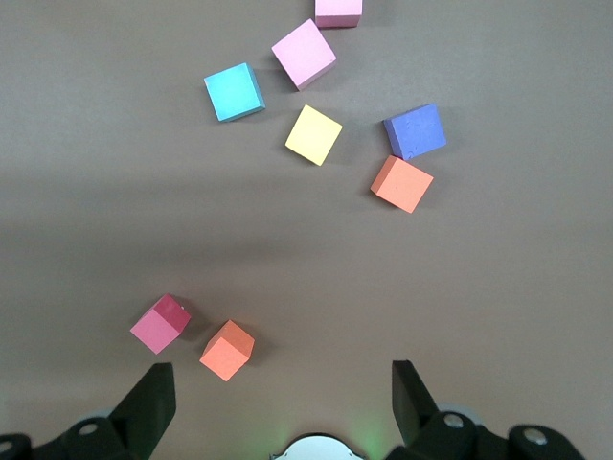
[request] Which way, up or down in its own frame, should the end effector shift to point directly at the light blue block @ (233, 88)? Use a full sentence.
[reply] In the gripper frame, pointing straight at the light blue block @ (233, 88) requires the gripper to move up.
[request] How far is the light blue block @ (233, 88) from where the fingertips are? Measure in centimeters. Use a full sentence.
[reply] The light blue block @ (233, 88) sits 42.8 cm from the gripper's fingertips.
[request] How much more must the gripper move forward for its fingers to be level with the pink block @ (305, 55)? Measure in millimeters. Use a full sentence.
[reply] Moving straight along its axis, the tool tip reaches the level of the pink block @ (305, 55) after 348 mm.
